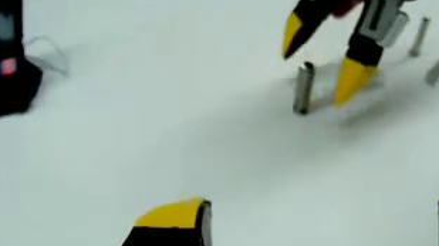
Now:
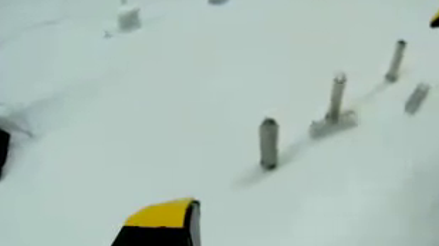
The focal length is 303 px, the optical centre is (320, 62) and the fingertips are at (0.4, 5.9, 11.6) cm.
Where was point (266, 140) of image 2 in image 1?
[301, 83]
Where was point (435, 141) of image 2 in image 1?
out of view
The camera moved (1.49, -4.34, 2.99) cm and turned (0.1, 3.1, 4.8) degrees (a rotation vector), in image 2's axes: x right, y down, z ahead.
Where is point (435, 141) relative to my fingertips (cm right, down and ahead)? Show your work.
In image 1: out of view, so can't triangulate
Estimated depth ≈ 31.0 cm
Right of the camera ≈ 12.8 cm
Down from the camera ≈ 8.7 cm
From the fingertips = (right, down, depth) - fingertips = (12.8, 8.7, 31.0) - (0.4, 5.9, 11.6) = (12.4, 2.8, 19.4) cm
Would the fingertips close on that exact spot? no
